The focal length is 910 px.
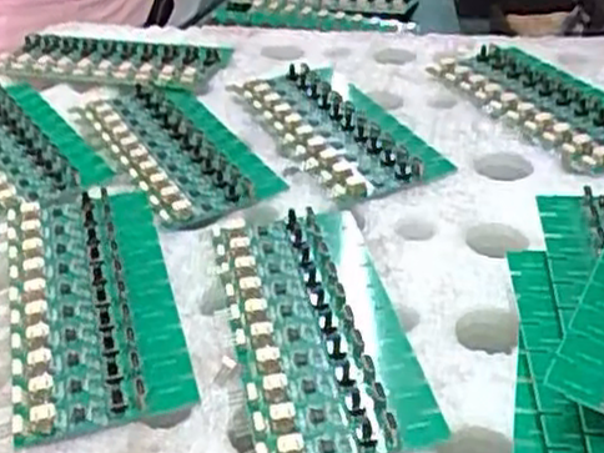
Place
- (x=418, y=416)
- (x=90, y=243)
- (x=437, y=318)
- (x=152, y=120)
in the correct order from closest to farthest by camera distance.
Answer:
1. (x=418, y=416)
2. (x=437, y=318)
3. (x=90, y=243)
4. (x=152, y=120)

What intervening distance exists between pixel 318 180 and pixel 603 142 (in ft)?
0.458

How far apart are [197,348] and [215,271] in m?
0.040

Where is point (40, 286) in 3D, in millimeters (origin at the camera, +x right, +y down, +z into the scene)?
(-104, 24, 363)

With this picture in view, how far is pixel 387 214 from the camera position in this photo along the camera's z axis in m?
0.406

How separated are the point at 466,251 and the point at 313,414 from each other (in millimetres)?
112

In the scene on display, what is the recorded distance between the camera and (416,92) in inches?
19.90

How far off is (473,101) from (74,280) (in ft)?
0.770

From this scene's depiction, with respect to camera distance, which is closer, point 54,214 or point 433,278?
point 433,278

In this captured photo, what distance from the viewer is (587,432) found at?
0.871 feet

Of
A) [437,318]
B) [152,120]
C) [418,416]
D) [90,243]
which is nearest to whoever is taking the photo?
[418,416]

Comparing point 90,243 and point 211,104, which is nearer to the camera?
point 90,243

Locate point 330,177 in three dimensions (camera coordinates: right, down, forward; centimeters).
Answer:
(1.3, -2.3, 42.5)

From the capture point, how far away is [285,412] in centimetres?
30.2

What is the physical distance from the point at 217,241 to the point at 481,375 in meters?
0.129

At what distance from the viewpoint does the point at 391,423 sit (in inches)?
11.53

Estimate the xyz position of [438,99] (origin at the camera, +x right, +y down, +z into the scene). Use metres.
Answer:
(0.075, -0.070, 0.495)

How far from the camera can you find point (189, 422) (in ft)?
1.015

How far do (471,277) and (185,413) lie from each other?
12.8 cm

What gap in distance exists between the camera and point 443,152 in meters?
0.449

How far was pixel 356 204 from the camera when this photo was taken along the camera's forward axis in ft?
1.353

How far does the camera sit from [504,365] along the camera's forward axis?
32.2 centimetres

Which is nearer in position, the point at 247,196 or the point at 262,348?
the point at 262,348
